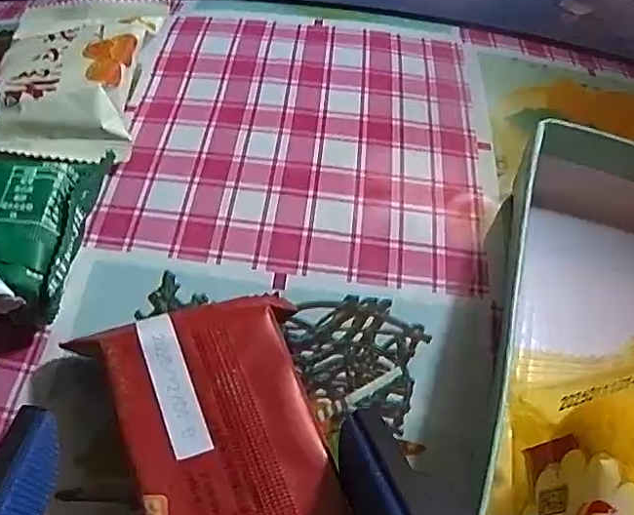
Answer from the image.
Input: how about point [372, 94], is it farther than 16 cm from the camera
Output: Yes
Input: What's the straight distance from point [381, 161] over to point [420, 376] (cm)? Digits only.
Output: 7.6
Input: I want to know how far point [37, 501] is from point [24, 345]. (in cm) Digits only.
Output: 7.1
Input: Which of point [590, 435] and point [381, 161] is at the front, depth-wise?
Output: point [590, 435]
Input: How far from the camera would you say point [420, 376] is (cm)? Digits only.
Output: 15.9
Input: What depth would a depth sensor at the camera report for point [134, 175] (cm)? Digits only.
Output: 19.1
